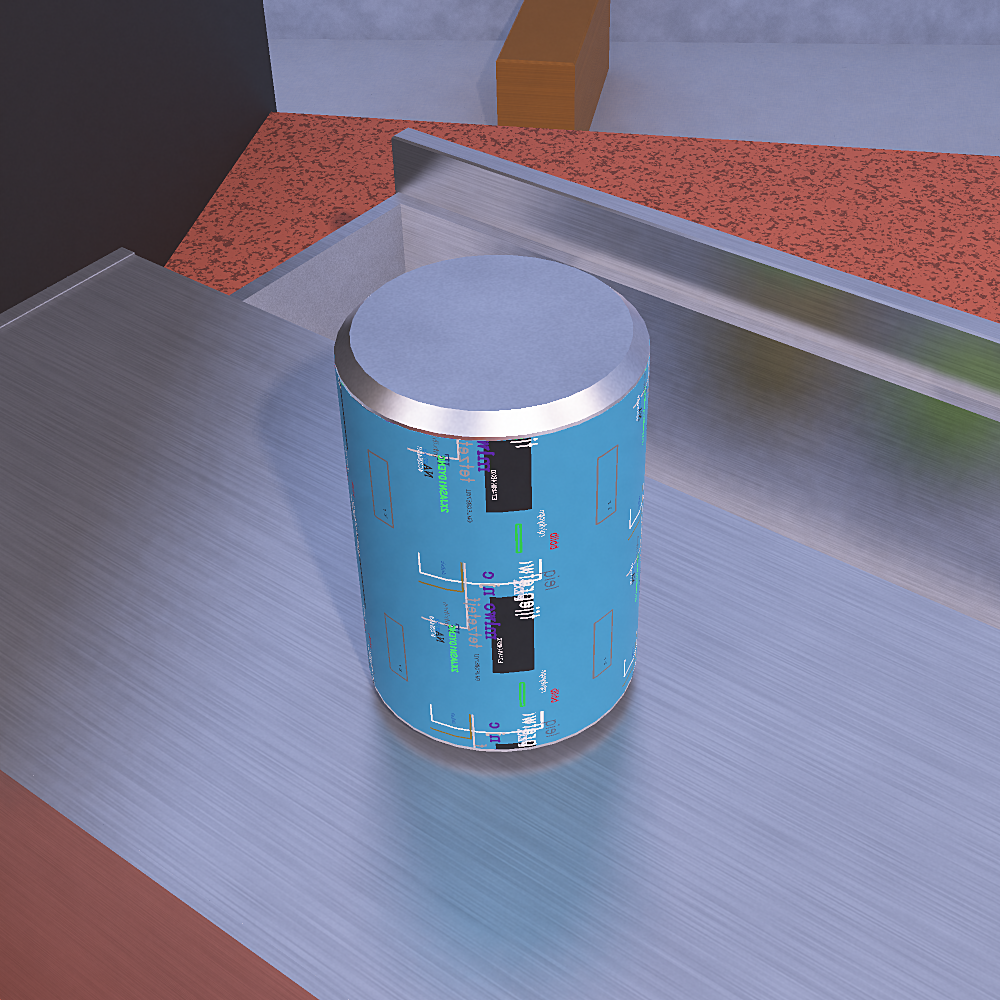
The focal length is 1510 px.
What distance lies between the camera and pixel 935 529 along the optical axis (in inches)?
23.97

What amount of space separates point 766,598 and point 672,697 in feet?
0.16

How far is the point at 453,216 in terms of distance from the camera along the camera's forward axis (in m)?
0.69

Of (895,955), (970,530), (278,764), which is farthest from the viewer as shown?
(970,530)

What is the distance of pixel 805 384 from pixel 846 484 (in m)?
0.05

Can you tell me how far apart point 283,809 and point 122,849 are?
0.133ft

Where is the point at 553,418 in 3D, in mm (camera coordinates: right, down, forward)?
(12, -18, 328)

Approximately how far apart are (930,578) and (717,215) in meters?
0.39

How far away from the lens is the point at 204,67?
0.95 meters

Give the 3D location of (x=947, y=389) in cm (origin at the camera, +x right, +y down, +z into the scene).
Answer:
(17.1, -4.2, 57.9)

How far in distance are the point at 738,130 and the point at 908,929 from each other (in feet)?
8.53

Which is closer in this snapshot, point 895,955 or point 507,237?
point 895,955

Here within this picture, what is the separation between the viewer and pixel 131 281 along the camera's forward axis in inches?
22.99

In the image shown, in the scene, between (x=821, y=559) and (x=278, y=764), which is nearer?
(x=278, y=764)

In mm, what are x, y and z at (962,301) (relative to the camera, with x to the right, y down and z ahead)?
(263, -113, 862)

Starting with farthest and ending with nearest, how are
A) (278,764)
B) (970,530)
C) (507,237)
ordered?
1. (507,237)
2. (970,530)
3. (278,764)

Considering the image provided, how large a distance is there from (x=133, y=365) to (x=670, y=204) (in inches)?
19.73

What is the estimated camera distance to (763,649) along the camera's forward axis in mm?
423

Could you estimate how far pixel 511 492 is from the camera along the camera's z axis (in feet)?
1.10

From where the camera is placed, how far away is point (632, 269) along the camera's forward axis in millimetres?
647

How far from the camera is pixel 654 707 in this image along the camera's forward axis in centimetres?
40.7

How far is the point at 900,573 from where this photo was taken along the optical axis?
0.63 m

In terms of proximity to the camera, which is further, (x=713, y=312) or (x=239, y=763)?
(x=713, y=312)
